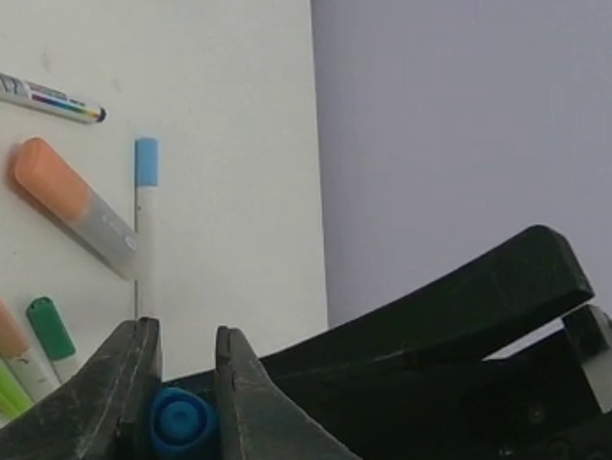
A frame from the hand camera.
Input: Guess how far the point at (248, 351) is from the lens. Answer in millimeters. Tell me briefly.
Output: The point at (248, 351) sits about 123 mm away.
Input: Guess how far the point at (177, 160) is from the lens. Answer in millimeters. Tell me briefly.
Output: The point at (177, 160) sits about 460 mm away.
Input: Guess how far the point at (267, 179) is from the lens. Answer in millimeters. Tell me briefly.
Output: The point at (267, 179) sits about 639 mm away.
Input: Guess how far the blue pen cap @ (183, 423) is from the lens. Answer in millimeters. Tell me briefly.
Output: The blue pen cap @ (183, 423) sits about 111 mm away.
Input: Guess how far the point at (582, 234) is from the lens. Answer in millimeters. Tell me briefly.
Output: The point at (582, 234) sits about 786 mm away.
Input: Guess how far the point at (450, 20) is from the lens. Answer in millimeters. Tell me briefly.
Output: The point at (450, 20) sits about 841 mm away.
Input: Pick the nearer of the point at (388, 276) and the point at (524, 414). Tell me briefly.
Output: The point at (524, 414) is closer to the camera.
